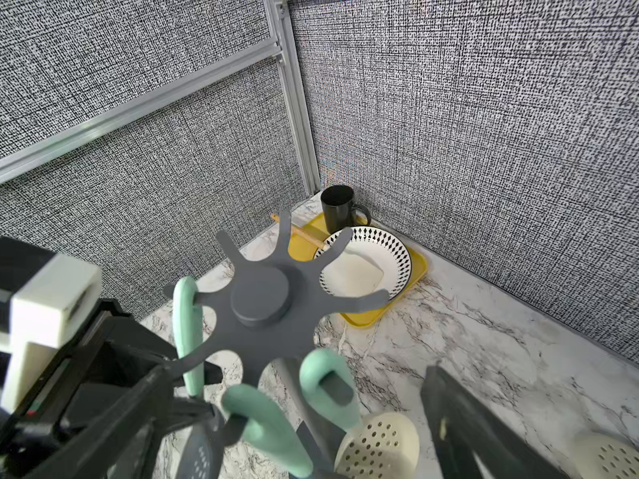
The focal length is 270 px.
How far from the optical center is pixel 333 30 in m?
0.54

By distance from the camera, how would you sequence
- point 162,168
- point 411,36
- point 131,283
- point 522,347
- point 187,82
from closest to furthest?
point 411,36 → point 522,347 → point 187,82 → point 162,168 → point 131,283

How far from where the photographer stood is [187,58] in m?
0.52

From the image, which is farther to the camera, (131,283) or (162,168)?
(131,283)

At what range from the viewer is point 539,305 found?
524 mm

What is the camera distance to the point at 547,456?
389 mm

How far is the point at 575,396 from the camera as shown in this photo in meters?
0.43

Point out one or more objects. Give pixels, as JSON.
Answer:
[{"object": "star crown", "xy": [260, 298]}]

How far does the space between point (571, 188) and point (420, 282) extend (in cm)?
28.0

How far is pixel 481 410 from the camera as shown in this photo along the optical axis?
0.251ft

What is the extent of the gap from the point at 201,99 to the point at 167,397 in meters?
0.63

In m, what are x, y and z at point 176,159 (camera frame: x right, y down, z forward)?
(-0.336, -0.173, 0.594)

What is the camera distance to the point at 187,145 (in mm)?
597

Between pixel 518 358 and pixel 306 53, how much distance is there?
71.4cm

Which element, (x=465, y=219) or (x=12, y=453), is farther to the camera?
(x=465, y=219)

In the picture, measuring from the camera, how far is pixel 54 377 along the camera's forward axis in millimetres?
152

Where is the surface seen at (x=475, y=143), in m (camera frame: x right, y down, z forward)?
(0.255, -0.149, 0.464)

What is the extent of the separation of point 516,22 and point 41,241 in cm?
85.0
